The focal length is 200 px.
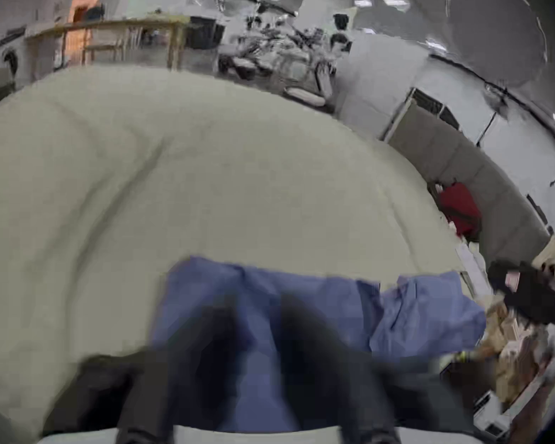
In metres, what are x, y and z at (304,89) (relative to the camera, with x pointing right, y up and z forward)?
(0.367, 1.641, 2.134)

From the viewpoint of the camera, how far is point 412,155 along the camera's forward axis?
1.03 metres

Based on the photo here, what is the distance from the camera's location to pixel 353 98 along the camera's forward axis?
279.0 cm

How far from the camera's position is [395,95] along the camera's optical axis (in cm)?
215.1

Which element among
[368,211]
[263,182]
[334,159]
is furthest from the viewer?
[334,159]

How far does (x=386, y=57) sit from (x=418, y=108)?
7.240ft

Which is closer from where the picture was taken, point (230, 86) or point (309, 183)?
point (309, 183)

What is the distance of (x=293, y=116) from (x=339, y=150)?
19.2cm

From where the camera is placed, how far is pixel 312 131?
0.57m

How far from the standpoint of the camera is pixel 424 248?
41.4 cm

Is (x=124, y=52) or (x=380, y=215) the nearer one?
(x=380, y=215)

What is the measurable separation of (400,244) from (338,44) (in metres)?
2.56

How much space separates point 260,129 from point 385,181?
0.41m

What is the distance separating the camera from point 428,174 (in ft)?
3.00

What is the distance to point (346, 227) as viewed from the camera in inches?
12.57

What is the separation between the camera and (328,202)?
34.2 cm

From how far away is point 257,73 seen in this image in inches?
113.60

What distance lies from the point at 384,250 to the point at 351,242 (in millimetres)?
82

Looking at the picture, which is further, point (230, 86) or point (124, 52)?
point (124, 52)

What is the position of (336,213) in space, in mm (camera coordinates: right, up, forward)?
(99, 14, 330)

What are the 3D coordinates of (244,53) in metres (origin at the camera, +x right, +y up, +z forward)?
(-0.499, 2.906, 2.622)

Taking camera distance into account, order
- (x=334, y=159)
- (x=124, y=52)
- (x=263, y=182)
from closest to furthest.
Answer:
(x=263, y=182)
(x=334, y=159)
(x=124, y=52)

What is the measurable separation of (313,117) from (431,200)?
637 millimetres
